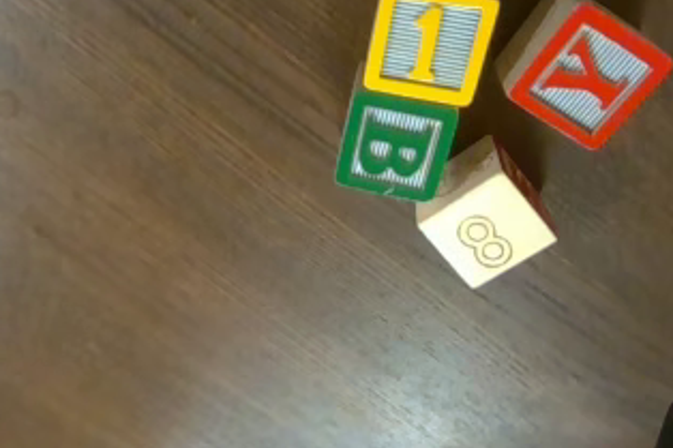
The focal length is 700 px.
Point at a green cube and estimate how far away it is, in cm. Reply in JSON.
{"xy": [399, 129], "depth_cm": 19.7}
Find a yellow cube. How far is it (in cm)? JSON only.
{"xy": [436, 7], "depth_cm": 17.9}
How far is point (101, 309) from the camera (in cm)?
28.7
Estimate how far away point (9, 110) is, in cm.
25.0
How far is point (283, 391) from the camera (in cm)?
29.1
